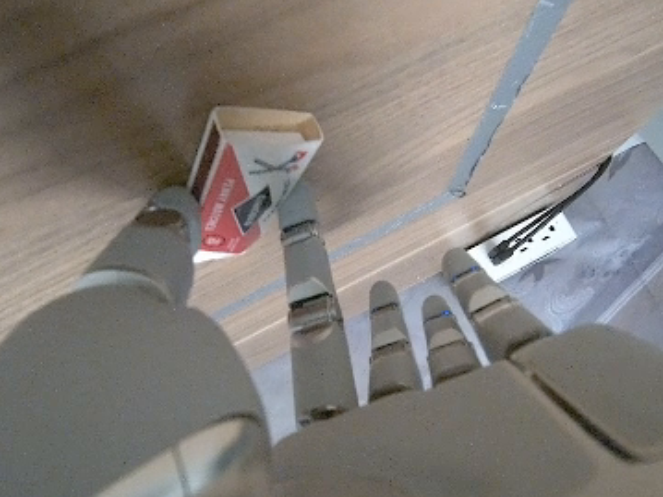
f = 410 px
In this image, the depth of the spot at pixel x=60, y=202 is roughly 12.3cm.
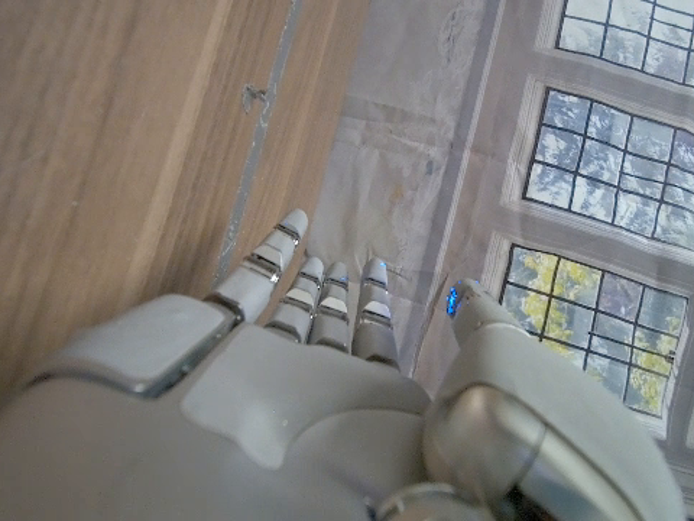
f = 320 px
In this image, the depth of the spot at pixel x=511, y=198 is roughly 47.9cm.
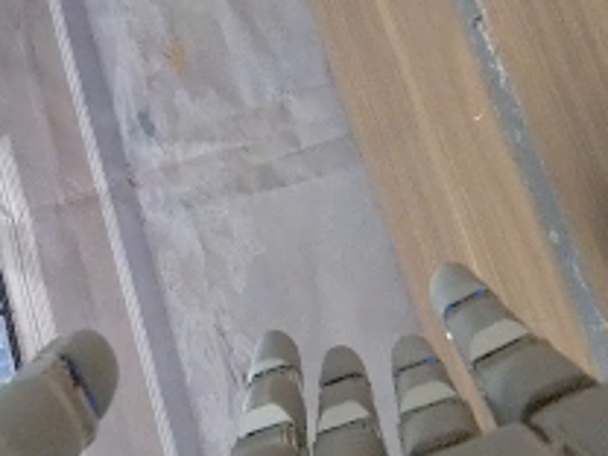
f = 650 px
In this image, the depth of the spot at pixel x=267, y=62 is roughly 55.3cm.
